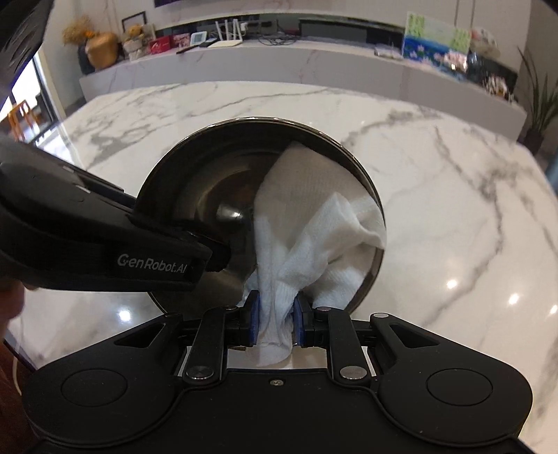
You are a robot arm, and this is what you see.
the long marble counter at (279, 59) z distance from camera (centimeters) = 121
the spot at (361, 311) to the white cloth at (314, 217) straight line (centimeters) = 10
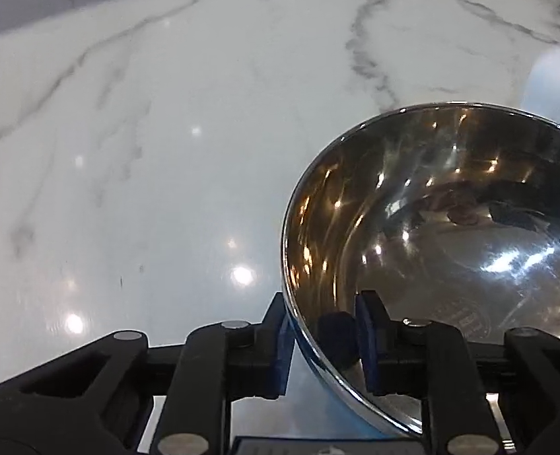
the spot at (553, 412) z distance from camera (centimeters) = 6
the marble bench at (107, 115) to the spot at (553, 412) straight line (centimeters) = 30
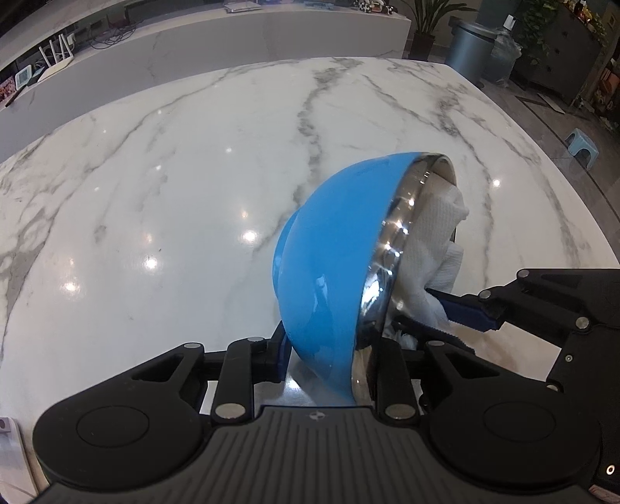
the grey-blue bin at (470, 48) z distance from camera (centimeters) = 117
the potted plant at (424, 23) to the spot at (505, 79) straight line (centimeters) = 79
